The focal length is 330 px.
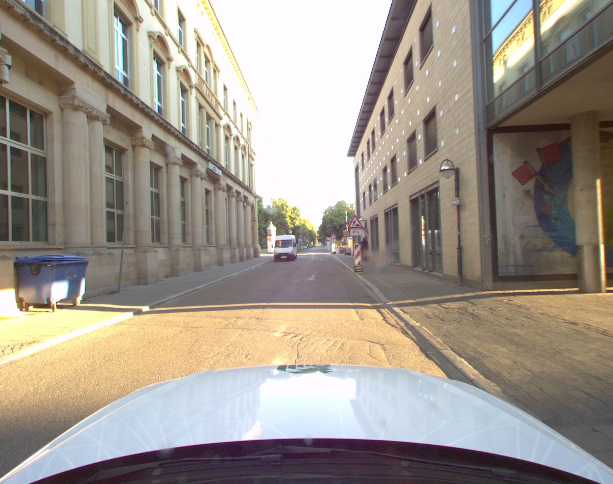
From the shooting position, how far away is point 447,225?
426 inches

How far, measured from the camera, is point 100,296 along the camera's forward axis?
10054 mm

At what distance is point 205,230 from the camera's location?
66.2ft

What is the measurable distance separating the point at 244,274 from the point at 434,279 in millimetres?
10573

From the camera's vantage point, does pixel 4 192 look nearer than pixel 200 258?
Yes

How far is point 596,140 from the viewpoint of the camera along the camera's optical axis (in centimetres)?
777

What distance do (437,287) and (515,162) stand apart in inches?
152

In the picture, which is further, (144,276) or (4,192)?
(144,276)

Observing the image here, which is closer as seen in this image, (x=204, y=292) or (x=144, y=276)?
(x=204, y=292)

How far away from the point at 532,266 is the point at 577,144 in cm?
306

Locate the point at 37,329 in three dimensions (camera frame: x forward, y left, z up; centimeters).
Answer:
(630, 527, -169)

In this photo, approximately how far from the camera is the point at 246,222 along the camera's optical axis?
32971mm

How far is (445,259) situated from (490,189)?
3.14 meters

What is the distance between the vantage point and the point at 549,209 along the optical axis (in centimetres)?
854

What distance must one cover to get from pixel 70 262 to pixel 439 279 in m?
11.1

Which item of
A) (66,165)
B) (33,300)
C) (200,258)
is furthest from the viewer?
(200,258)

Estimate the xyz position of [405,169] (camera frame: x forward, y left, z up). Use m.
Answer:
(15.64, -4.73, 3.42)

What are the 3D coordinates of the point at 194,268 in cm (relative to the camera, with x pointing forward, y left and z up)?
(1905, 654, -154)

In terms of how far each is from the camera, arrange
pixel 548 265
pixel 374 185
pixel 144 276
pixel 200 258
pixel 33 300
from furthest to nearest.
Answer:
pixel 374 185 > pixel 200 258 > pixel 144 276 > pixel 548 265 > pixel 33 300

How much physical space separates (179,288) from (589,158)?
12800 millimetres

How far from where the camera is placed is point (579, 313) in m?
5.75

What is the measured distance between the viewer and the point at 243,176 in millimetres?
32551

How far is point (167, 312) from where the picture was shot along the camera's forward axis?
8.08 meters
